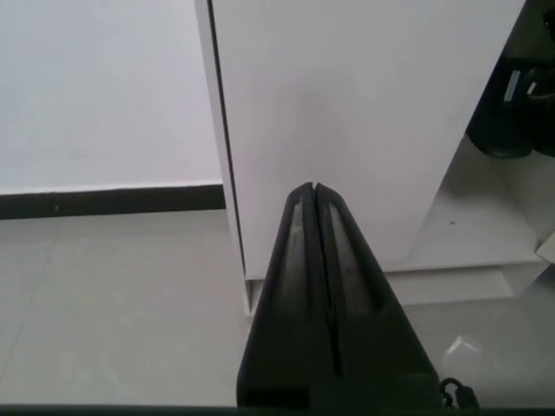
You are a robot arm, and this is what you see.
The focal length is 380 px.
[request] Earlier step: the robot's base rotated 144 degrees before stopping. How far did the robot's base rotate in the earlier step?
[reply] It rotated 144 degrees.
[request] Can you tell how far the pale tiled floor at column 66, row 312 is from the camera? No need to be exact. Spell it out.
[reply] fifty-five centimetres
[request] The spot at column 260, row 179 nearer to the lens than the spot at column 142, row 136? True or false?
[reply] true
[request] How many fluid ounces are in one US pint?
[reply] 16 fluid ounces
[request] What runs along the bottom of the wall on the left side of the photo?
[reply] A dark skirting strip runs along the bottom of the wall.
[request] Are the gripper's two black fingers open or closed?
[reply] The gripper looks closed, with its fingers together at the tips.
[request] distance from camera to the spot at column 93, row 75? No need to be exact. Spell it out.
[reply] forty-seven centimetres
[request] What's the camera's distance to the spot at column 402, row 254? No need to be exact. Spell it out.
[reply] forty-four centimetres
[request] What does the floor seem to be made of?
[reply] It seems to be made of glossy tiles.
